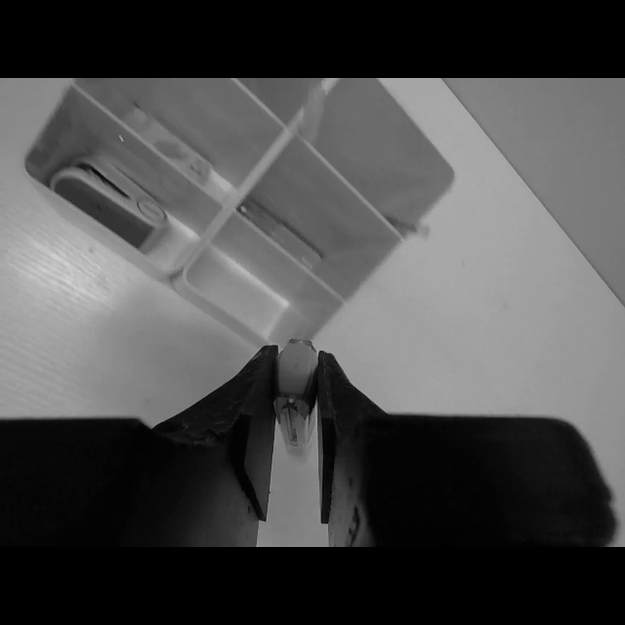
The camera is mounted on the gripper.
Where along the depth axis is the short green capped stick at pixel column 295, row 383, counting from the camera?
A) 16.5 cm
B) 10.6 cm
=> B)
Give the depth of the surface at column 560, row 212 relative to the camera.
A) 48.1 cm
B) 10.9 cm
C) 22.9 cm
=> A)
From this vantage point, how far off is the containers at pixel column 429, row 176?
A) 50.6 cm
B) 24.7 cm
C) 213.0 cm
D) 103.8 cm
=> B)
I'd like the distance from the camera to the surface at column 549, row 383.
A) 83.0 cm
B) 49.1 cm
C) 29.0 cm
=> B)
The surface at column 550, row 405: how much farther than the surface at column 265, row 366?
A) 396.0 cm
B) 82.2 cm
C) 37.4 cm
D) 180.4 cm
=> C)
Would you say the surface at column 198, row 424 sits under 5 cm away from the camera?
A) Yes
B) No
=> B)
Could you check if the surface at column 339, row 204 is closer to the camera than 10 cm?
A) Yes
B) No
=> B)
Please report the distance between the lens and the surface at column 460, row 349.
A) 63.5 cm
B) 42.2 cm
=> B)
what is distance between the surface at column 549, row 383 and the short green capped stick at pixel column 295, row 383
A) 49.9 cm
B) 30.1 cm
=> A)
